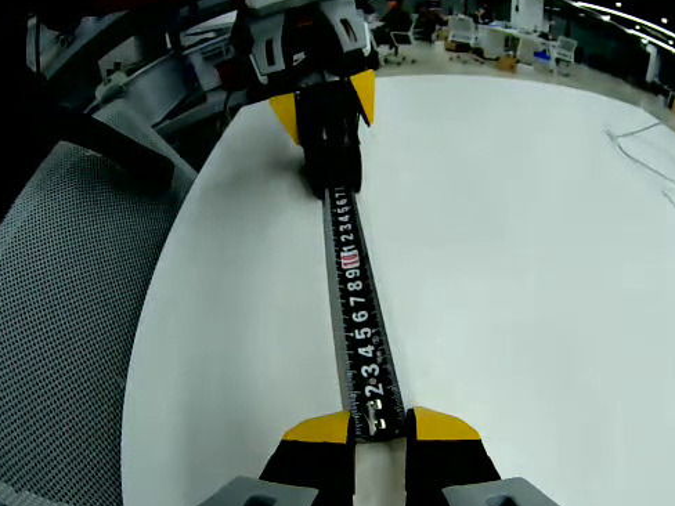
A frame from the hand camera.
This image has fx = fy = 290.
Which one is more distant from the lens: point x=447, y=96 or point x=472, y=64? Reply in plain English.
When point x=447, y=96 and point x=472, y=64 are compared by camera distance, the farther is point x=472, y=64.
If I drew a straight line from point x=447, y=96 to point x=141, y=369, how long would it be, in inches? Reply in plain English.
Between point x=447, y=96 and point x=141, y=369, the distance is 19.8 inches.
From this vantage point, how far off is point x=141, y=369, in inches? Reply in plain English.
Point x=141, y=369 lies at roughly 6.1 inches from the camera.
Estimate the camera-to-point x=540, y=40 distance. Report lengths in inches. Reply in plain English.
The estimated depth of point x=540, y=40 from the camera is 96.4 inches.
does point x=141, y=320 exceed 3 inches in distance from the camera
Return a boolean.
True
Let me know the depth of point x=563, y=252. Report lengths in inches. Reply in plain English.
From the viewpoint of this photo, point x=563, y=252 is 6.4 inches away.
